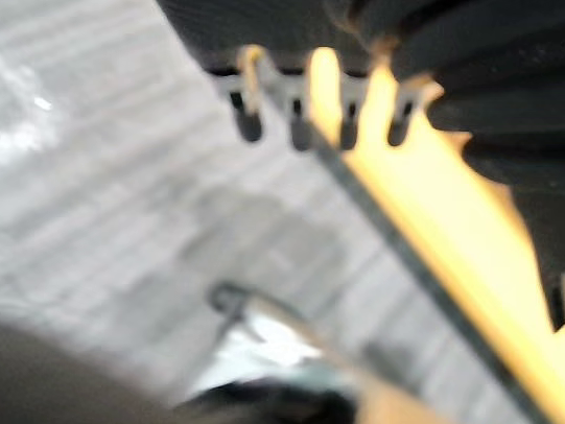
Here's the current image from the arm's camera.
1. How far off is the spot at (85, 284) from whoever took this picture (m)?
0.503
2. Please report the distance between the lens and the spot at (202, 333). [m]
0.524
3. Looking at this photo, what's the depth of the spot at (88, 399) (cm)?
8.7
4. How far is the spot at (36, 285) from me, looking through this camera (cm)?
48.9
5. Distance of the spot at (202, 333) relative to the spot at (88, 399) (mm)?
467
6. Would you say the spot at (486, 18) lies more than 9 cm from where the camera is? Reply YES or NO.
NO
